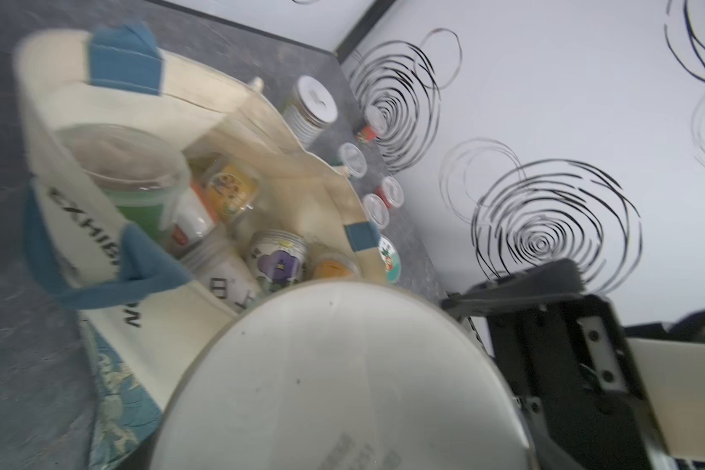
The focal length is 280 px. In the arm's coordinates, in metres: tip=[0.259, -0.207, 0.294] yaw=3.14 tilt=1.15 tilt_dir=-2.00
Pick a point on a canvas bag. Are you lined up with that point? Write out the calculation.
Canvas bag: pixel (104, 77)
Going straight down, the gripper lands at: (341, 399)
Gap right in the picture ≈ -0.109 m
Gap up in the picture ≈ 0.178 m
Picture right, in the arm's axes = (cos(yaw), sin(yaw)) = (cos(3.14), sin(3.14)) = (-1.000, 0.002)
Picture up, in the arm's axes = (-sin(yaw), cos(yaw)) = (-0.002, -1.000)
Move = gap right × picture right + gap up × picture up = -0.109 × (-1.000, 0.002) + 0.178 × (-0.002, -1.000) = (0.109, -0.178) m
Goal = tip + move = (0.259, -0.207) + (0.109, -0.178) = (0.368, -0.385) m
Length of the move = √(0.109² + (-0.178)²) = 0.209 m
Lined up (within 0.02 m)? 0.209 ≥ 0.02, so no
